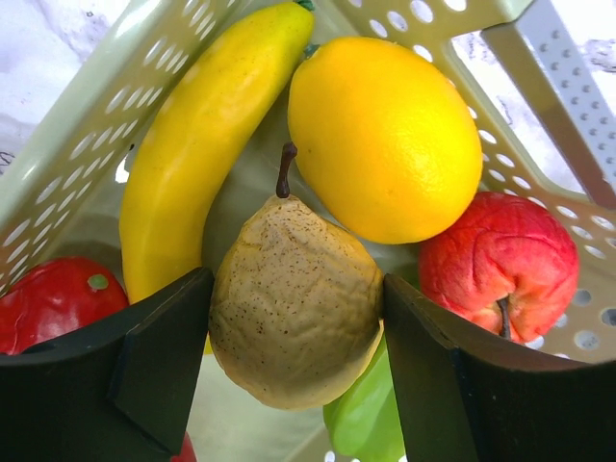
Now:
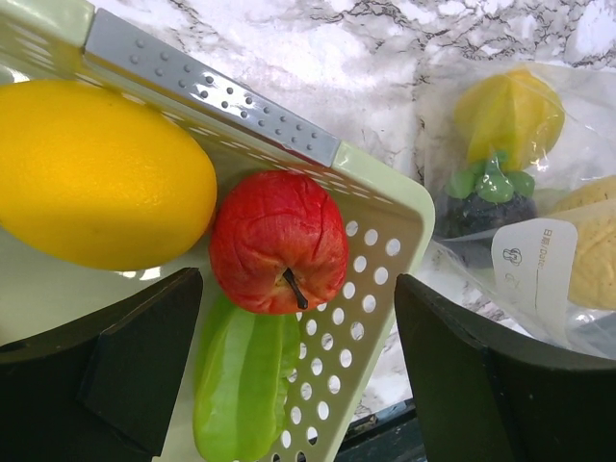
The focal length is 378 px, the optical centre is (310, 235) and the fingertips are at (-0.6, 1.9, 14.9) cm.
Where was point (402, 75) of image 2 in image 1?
out of view
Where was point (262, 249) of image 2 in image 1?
[505, 266]
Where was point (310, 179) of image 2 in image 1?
[553, 216]
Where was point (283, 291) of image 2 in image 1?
[490, 315]
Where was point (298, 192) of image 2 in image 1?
[553, 225]
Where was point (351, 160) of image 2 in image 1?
out of view
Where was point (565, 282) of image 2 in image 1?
out of view
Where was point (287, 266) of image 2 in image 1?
[514, 292]
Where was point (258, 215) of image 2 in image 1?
[511, 233]
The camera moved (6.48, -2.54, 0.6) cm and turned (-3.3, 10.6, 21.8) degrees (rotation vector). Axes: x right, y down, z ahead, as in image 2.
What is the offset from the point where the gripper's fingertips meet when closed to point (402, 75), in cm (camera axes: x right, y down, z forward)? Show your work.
Match in image 1: out of view, so can't triangulate
Estimated depth ≈ 23.8 cm
Right of the camera ≈ 5.9 cm
Down from the camera ≈ -10.2 cm
Offset = (right, down, depth) − fingertips = (5.9, -10.2, 23.8) − (-0.6, 1.9, 14.9) = (6.5, -12.1, 8.9) cm
Between the fingers? no
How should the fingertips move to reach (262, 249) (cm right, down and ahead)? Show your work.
Match in image 1: (505, 266)
Lens distortion: small
Without the rotation = (505, 266) rotated by (3.3, -10.6, -21.8) degrees = (419, 186)
Shift in x = 419 − 262 = 157 px
Pixels from centre = 419 − 310 = 109 px
Depth = (focal length × move right − pixels from centre × move ahead) ÷ shift = (378 × 6.48 − 109 × 0.6) ÷ 157 = (2449.44 − 65.4) ÷ 157 = 2384.04 ÷ 157 = 15.2 cm
Right of the camera = (x − centre x) × depth ÷ focal length = (262 − 310) × 15.2 ÷ 378 = -1.9 cm
Down from the camera = (y − centre y) × depth ÷ focal length = (249 − 235) × 15.2 ÷ 378 = 0.6 cm
Offset = (right, down, depth) − fingertips = (-1.9, 0.6, 15.2) − (-0.6, 1.9, 14.9) = (-1.3, -1.3, 0.3) cm
Between the fingers? maybe
